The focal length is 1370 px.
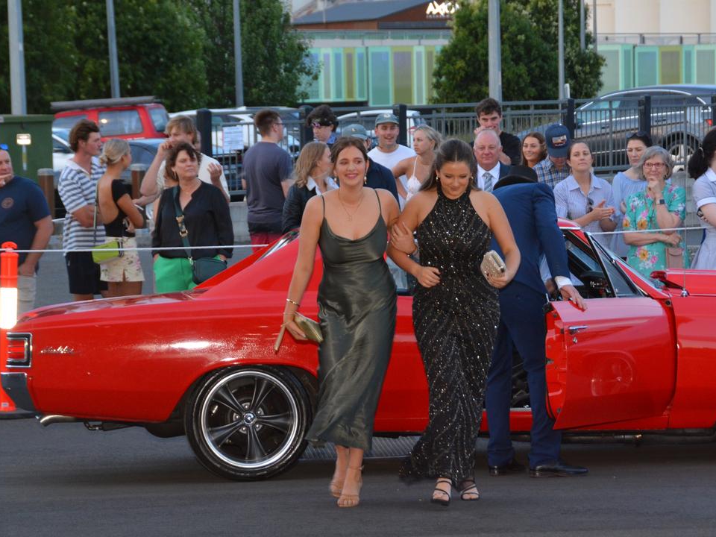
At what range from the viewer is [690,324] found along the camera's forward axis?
726 cm

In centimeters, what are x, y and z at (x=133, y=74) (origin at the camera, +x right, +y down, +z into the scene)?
(-691, -597, 4263)

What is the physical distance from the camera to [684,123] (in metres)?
21.4

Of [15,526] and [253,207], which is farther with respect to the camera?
[253,207]

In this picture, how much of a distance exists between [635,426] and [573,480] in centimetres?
45

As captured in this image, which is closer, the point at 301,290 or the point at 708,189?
the point at 301,290

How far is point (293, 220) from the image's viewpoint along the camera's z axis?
9565mm

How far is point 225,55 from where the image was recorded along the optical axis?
169 feet

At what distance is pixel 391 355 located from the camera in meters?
7.18

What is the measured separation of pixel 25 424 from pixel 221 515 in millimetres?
3314

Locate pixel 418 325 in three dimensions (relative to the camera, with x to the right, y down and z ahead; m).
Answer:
(0.30, 0.28, 6.70)

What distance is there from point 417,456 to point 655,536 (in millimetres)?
1282

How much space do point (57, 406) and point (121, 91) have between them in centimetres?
3688

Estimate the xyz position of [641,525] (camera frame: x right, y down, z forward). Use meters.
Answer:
(1.28, 1.16, 6.17)

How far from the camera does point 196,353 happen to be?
713 centimetres

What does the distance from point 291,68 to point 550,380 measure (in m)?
47.9

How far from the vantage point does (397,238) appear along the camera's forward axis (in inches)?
268

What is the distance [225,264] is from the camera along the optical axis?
9.45 meters

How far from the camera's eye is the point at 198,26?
4938cm

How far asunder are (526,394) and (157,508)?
2.11 m

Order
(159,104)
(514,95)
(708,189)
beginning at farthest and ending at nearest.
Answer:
(514,95), (159,104), (708,189)

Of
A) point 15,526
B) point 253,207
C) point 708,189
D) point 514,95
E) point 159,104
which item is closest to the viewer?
point 15,526

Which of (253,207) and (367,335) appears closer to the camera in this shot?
(367,335)
